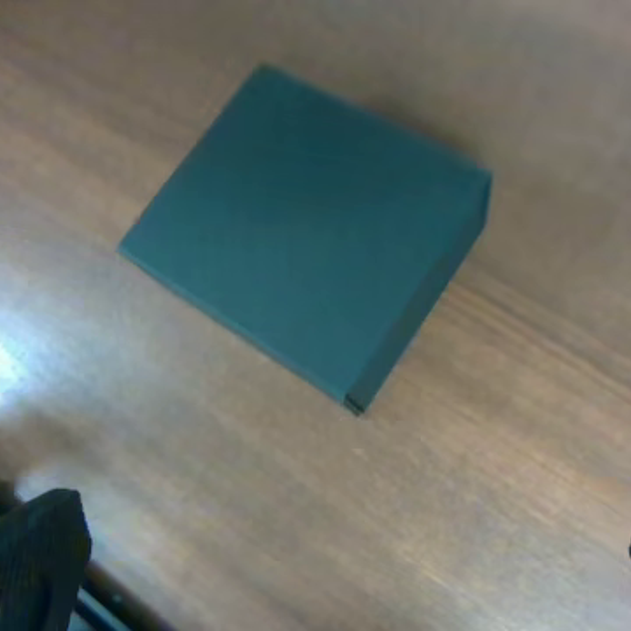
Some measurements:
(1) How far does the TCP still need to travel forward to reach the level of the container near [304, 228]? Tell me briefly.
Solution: About 30.9 centimeters.
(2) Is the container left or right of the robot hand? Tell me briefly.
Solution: Left, that's it.
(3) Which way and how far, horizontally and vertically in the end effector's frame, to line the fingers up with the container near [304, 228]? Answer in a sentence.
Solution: Move the gripper 4.0 centimeters to the left and 3.9 centimeters down.
